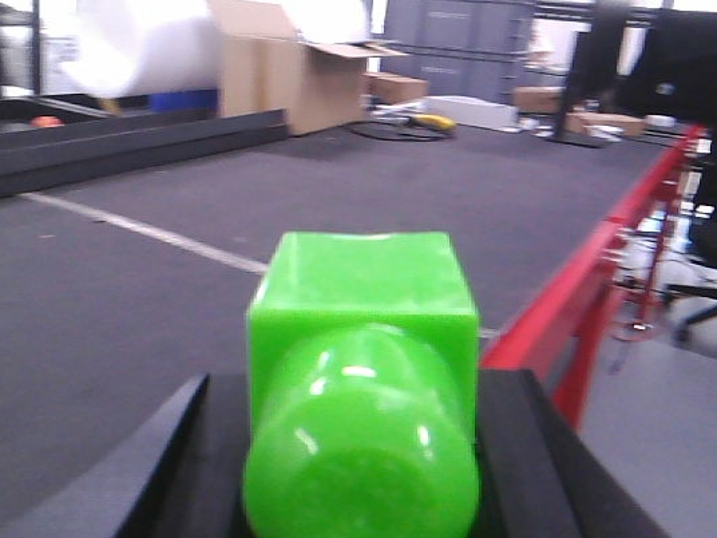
How far away from the viewer does the spot at (258, 142) sit in inches? A rough figure will do. Return JSON. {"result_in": 63}
Estimate depth: the spot at (302, 415). (Unit: inches) A rough figure will do. Return JSON. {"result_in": 3}
Let me know the depth of the white roll at (154, 35). (Unit: inches) A rough figure will do. Return JSON. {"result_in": 66}
camera distance: the spot at (463, 46) less than the green block at (364, 297)? Return JSON. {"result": false}
